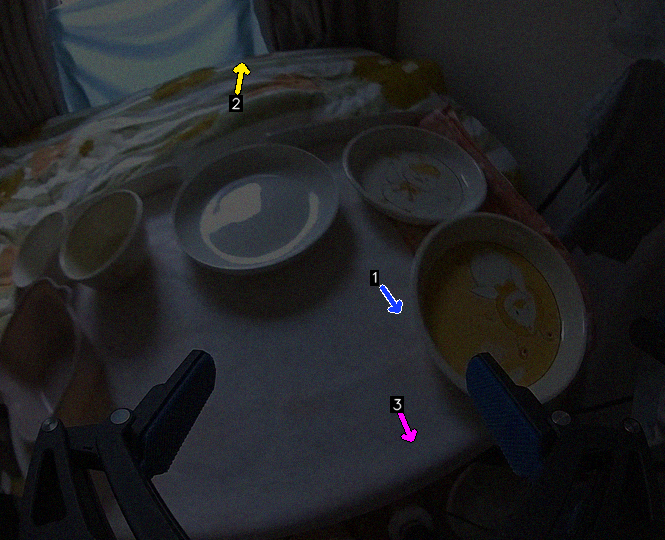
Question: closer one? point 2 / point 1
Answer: Point 1.

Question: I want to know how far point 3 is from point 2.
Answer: Approx. 117.4 cm.

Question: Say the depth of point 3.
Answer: Approx. 20.5 cm.

